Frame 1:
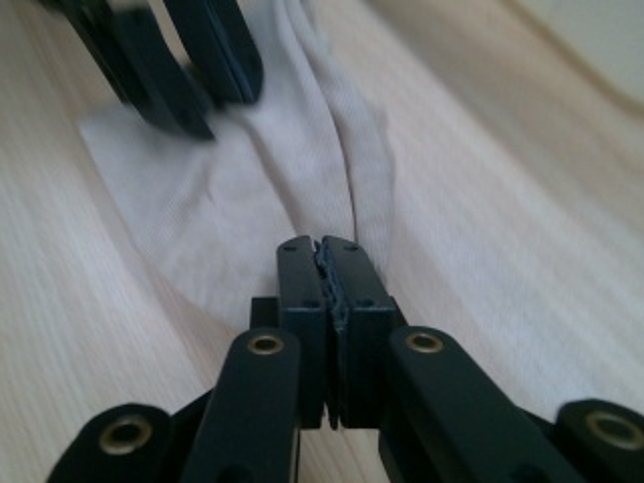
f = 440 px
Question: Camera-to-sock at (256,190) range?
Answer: 12 cm

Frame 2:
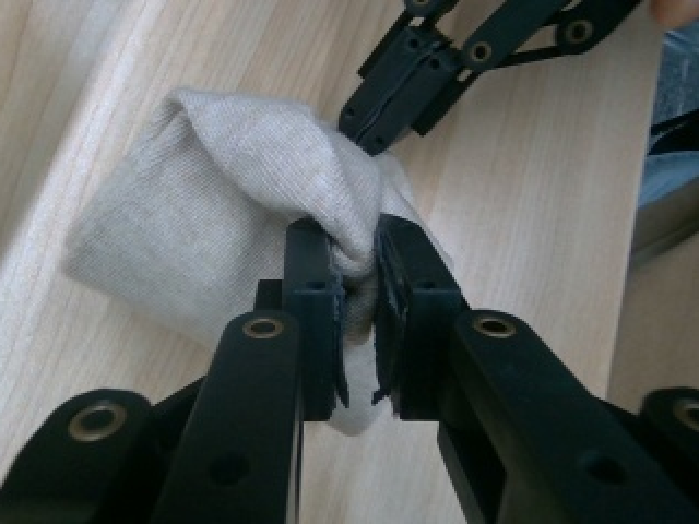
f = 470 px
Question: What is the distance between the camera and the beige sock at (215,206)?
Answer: 9 cm

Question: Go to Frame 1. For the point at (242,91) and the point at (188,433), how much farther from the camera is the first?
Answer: 6 cm

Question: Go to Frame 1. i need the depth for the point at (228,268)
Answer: 12 cm

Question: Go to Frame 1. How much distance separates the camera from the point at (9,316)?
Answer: 13 cm

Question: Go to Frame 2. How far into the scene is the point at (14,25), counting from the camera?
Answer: 14 cm

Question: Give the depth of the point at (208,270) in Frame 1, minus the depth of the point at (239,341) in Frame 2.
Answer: 4 cm

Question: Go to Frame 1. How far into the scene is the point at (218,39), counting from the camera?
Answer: 12 cm

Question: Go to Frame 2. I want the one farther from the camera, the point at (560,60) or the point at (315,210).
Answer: The point at (560,60)

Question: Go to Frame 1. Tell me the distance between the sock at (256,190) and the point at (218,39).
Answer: 4 cm

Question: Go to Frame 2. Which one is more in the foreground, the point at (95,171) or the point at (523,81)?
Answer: The point at (95,171)

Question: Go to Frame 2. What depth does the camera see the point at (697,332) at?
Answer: 19 cm

